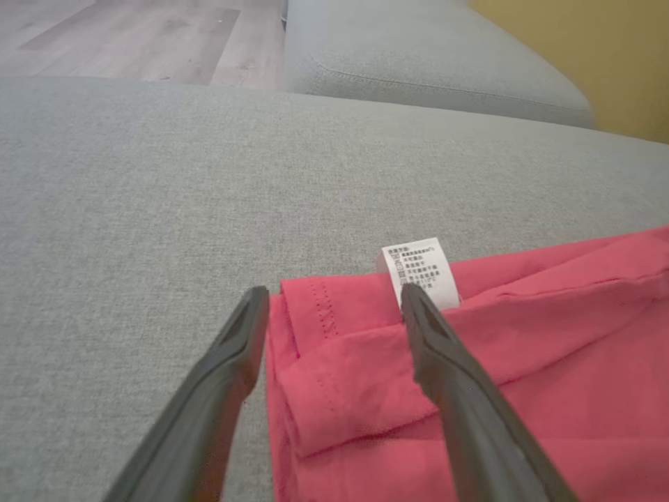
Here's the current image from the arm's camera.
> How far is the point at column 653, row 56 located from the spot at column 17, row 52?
183.4 cm
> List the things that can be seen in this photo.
A pinkish-red cloth with a white label, two dark gripper fingers, grey upholstery, a mustard-yellow surface and a patch of wood-look floor.
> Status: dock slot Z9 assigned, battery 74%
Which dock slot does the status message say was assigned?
Slot Z9
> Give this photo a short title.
Gripper over folded cloth
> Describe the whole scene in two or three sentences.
Two dark, out-of-focus gripper fingers reach over a pinkish-red piece of fabric with a white label, which lies on a grey upholstered surface. Behind it are another grey cushioned piece and a mustard-yellow area at the upper right. A bit of pale wood-look floor shows at the upper left.
